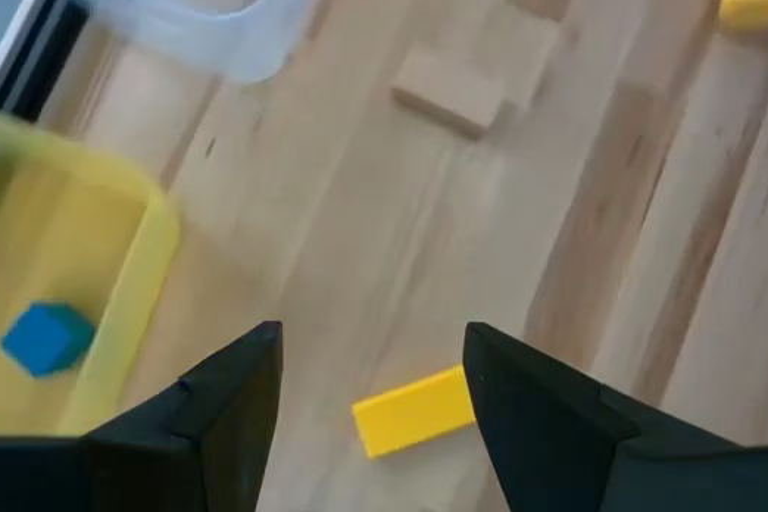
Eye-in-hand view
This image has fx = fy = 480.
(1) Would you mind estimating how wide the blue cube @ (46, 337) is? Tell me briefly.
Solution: Edge to edge, the blue cube @ (46, 337) spans 3.9 cm.
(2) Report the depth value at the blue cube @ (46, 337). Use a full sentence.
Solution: By my estimate, the blue cube @ (46, 337) is 24.7 cm from the camera.
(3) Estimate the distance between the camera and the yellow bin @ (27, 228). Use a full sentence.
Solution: The range from the camera to the yellow bin @ (27, 228) is 28.2 cm.
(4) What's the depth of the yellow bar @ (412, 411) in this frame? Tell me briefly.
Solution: The yellow bar @ (412, 411) is at a depth of 26.0 cm.
